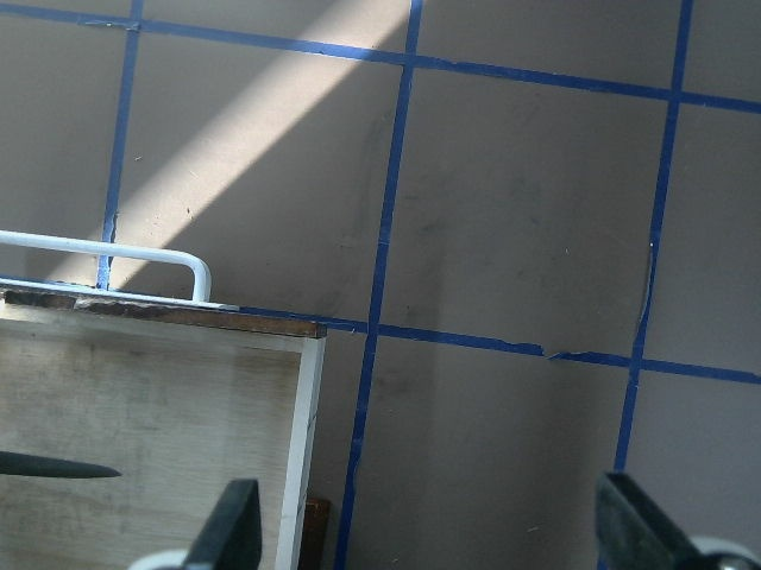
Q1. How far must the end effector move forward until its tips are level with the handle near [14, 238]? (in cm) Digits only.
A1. 20.6

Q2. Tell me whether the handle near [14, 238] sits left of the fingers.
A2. yep

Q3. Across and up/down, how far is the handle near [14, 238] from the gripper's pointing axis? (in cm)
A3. left by 25.3, then up by 7.1

